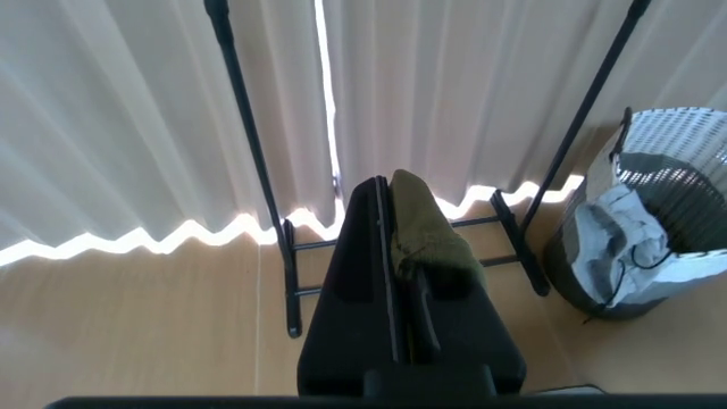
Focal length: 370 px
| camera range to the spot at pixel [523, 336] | 103 cm |
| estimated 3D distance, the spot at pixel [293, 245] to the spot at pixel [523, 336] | 74 cm |
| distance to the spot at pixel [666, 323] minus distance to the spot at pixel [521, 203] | -29 cm |
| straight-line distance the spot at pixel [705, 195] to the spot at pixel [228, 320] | 135 cm |
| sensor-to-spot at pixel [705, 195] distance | 99 cm |
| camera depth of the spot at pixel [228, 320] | 109 cm |
